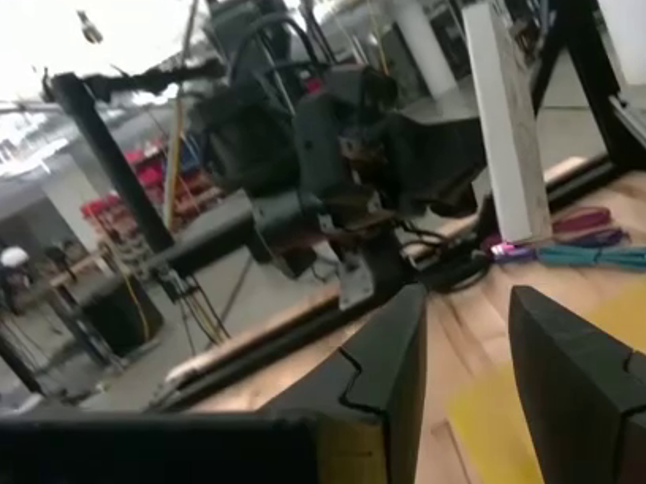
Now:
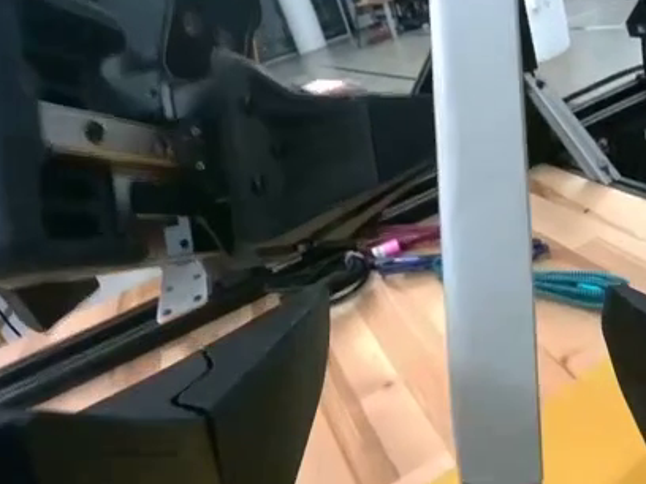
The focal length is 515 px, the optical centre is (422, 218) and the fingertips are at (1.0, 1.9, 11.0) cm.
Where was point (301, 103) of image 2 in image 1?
[430, 128]
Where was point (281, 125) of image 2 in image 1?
[418, 140]
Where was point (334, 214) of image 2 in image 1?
[447, 181]
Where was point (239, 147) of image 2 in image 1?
[400, 152]
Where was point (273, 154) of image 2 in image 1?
[415, 155]
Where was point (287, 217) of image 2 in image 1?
[425, 181]
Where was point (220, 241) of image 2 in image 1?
[393, 202]
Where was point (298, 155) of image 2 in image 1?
[427, 154]
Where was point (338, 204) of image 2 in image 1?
[449, 175]
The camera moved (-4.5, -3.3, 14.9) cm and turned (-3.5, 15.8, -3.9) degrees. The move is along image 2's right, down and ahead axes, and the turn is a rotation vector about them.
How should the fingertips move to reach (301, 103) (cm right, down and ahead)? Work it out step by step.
In image 1: (430, 128)
Lens distortion: too large to triangulate
Depth by eye ≈ 15.6 cm
Right of the camera = (x - centre x) * depth / focal length = (301 - 422) * 15.6 / 515 = -3.7 cm
Down from the camera = (y - centre y) * depth / focal length = (103 - 218) * 15.6 / 515 = -3.5 cm
Offset = (right, down, depth) - fingertips = (-3.7, -3.5, 15.6) - (1.0, 1.9, 11.0) = (-4.7, -5.4, 4.6) cm
Between the fingers? no
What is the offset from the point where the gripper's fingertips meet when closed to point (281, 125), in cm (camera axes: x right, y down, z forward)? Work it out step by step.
In image 1: (418, 140)
Lens distortion: too large to triangulate
Depth by eye ≈ 15.9 cm
Right of the camera = (x - centre x) * depth / focal length = (281 - 422) * 15.9 / 515 = -4.4 cm
Down from the camera = (y - centre y) * depth / focal length = (125 - 218) * 15.9 / 515 = -2.9 cm
Offset = (right, down, depth) - fingertips = (-4.4, -2.9, 15.9) - (1.0, 1.9, 11.0) = (-5.4, -4.8, 4.9) cm
Between the fingers? no
